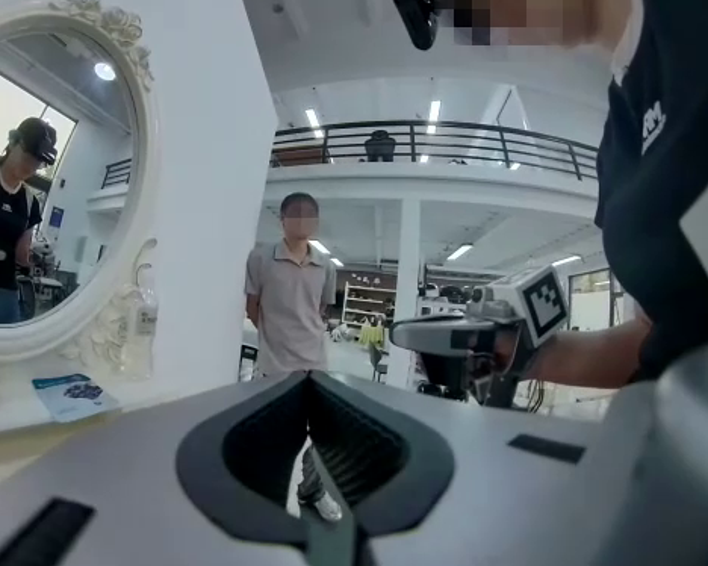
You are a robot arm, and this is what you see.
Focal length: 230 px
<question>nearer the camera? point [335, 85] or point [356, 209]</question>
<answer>That would be point [356, 209].</answer>
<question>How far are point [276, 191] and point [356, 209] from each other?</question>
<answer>Somewhere around 3.6 ft.</answer>
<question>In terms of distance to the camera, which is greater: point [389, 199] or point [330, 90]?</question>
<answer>I think point [330, 90].</answer>
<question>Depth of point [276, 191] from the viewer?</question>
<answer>I'd estimate 8.8 ft.</answer>
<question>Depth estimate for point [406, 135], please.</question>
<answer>The camera is 9.2 ft from point [406, 135].</answer>
